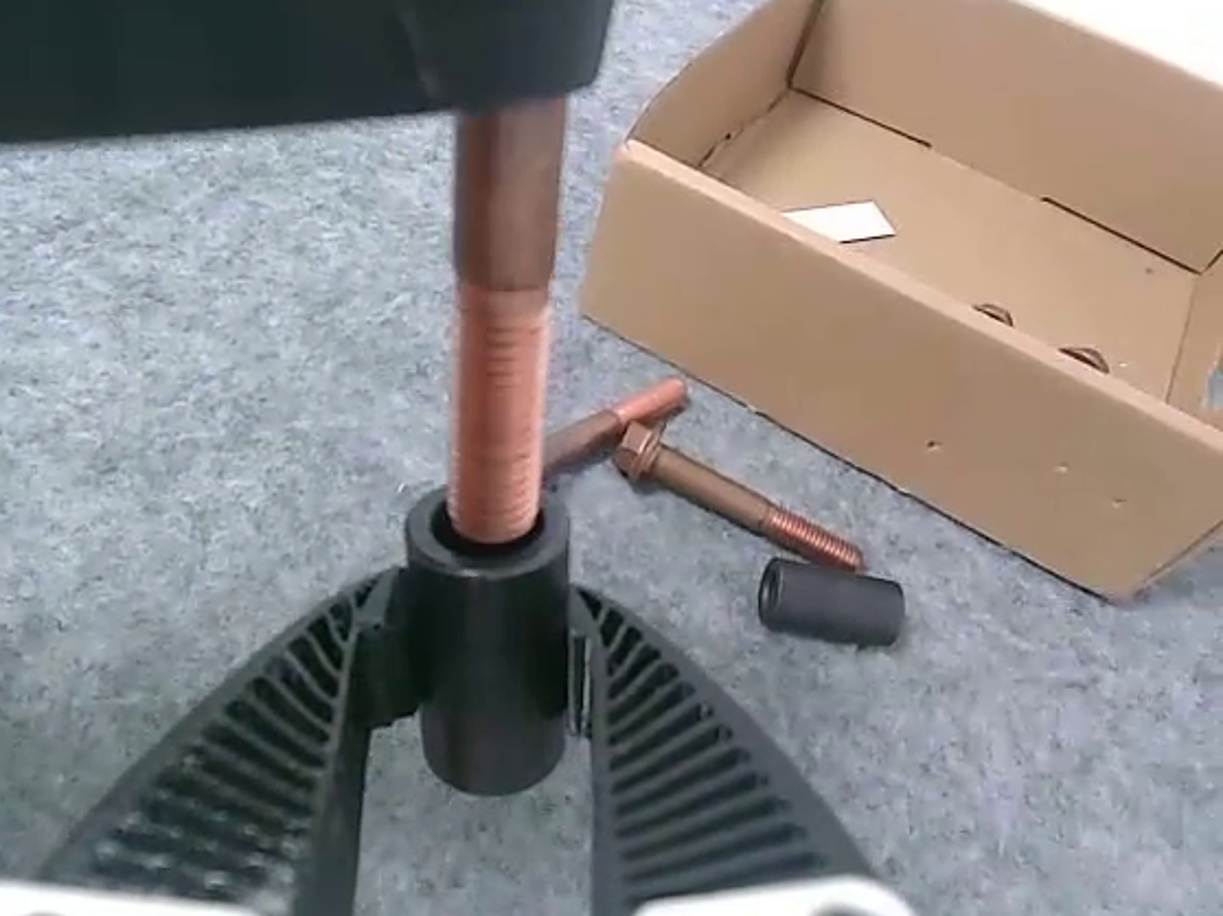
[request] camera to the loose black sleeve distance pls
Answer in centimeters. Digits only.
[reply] 26.1
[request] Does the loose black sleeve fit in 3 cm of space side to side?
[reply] yes
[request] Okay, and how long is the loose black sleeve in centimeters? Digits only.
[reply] 3.8
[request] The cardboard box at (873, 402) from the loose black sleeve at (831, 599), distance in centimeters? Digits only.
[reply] 6.4
